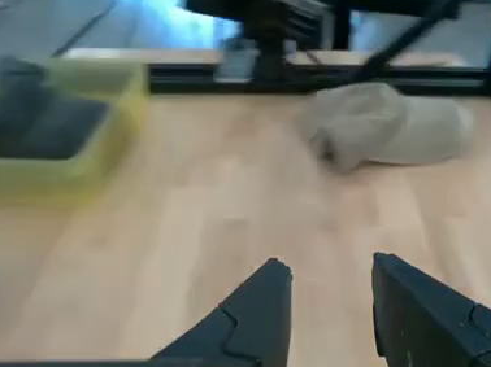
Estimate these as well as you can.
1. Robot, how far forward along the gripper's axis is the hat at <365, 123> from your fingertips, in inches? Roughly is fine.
The hat at <365, 123> lies ahead of the gripper tips, along the gripper axis, by 16 inches.
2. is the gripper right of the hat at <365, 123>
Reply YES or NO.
NO
